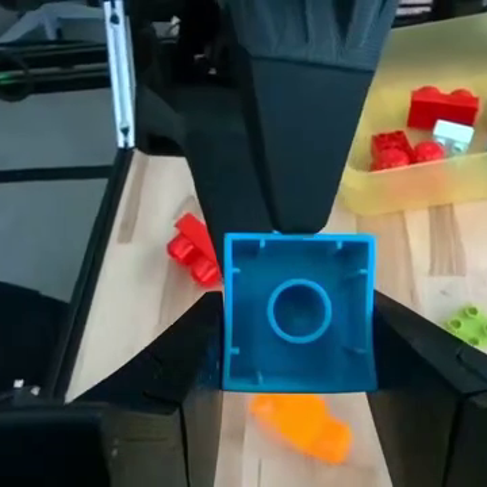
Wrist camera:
Prompt: If a flash went off at the camera, which object would its light reach first, the orange block seen at <298, 420> or the blue block seen at <299, 314>?
(1) the blue block
(2) the orange block
Response: (1) the blue block

Prompt: Picture a shutter sliding down over the image from the top. Which gets covered first: the blue block seen at <299, 314> or the orange block seen at <298, 420>?
(1) the blue block
(2) the orange block
Response: (1) the blue block

Prompt: Working up from the photo's lower edge, would the blue block seen at <299, 314> be met later than the orange block seen at <298, 420>?
(1) yes
(2) no
Response: (1) yes

